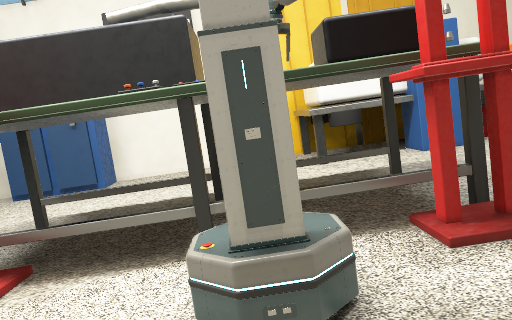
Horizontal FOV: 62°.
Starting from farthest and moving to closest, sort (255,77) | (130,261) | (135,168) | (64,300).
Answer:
1. (135,168)
2. (130,261)
3. (64,300)
4. (255,77)

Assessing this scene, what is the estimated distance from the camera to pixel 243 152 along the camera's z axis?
50.72 inches

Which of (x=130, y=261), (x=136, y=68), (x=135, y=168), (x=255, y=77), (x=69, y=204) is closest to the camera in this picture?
(x=255, y=77)

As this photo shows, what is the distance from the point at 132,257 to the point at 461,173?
1818 millimetres

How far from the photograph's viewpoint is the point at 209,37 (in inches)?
49.33

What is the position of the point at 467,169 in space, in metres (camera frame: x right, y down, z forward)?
(1.120, 0.050, 2.263)

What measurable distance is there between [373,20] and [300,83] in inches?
23.59

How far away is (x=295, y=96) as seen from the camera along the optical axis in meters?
5.973

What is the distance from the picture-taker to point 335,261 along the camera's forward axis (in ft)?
4.338

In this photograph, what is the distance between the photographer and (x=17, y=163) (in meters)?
5.402

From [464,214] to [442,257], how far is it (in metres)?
0.448

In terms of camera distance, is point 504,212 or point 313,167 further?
point 313,167

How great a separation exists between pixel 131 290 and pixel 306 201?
1524 millimetres

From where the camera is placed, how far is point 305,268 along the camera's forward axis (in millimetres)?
1237

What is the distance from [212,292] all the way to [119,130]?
16.652 feet

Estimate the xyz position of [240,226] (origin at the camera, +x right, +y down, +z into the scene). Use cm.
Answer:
(-4.8, 20.4, 131.3)

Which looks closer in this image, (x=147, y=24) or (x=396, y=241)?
(x=396, y=241)

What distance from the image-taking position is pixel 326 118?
5.765m

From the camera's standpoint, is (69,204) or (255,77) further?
(69,204)

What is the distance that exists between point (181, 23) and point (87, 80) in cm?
61.8

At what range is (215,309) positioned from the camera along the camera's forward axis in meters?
1.321

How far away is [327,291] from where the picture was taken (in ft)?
4.214

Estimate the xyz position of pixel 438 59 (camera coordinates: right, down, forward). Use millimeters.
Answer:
(794, -437, 1858)
